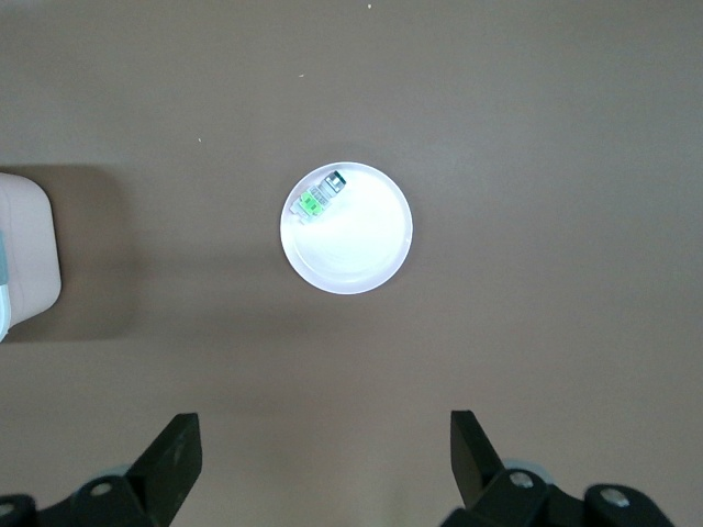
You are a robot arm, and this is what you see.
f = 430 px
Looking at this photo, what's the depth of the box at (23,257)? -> 20.7 in.
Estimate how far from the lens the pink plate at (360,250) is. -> 24.1 in.
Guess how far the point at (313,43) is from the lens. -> 22.5 in.
